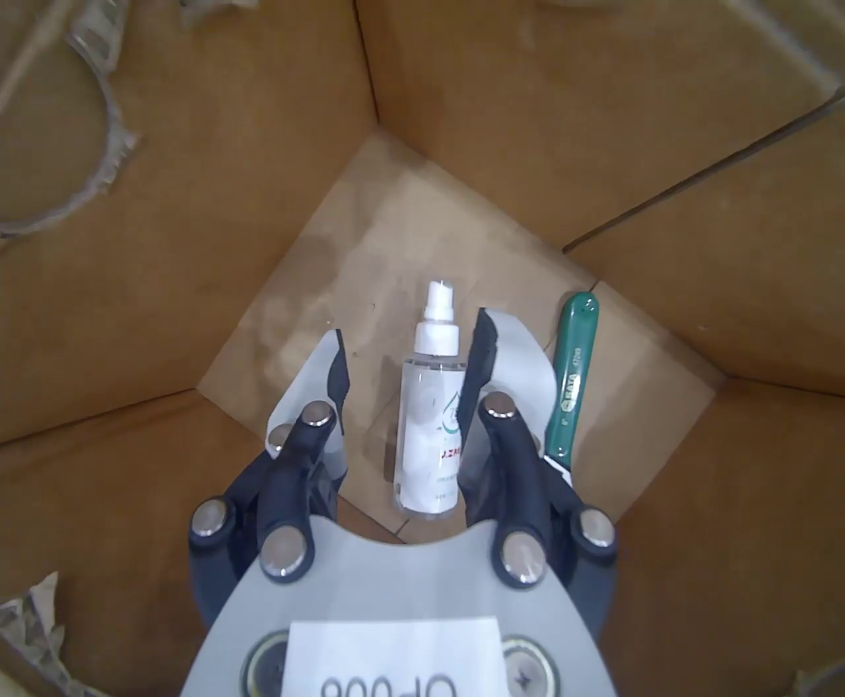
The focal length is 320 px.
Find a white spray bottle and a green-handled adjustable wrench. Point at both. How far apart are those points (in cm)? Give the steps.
White spray bottle: at (432, 371), depth: about 17.5 cm
Green-handled adjustable wrench: at (579, 318), depth: about 19.5 cm
Gap in the image plane: about 9.8 cm
Depth gap = 19.5 - 17.5 = 2.0 cm
Distance = sqrt(gap in the image plane^2 + depth gap^2) = sqrt(9.8^2 + 2.0^2) = 10.0 cm
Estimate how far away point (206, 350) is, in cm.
19.8
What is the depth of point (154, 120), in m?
0.088
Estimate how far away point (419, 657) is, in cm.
4.3
